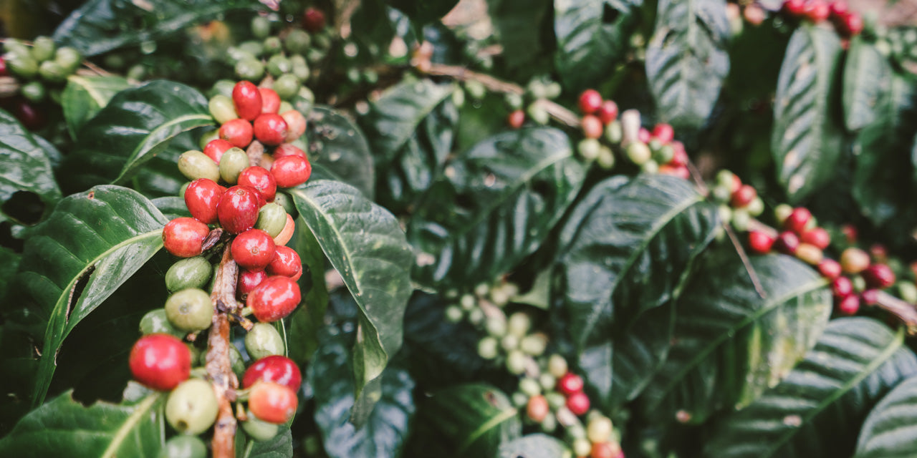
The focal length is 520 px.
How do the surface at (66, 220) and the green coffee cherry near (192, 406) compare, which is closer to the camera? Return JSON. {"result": "green coffee cherry near (192, 406)"}
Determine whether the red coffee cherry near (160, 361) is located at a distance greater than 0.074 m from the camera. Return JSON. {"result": true}
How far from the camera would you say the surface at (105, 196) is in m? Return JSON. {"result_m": 0.163}
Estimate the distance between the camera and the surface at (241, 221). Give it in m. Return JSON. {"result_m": 0.147}
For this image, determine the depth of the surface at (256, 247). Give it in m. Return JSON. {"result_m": 0.143}
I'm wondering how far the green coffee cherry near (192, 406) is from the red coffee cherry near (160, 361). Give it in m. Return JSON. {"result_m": 0.013}
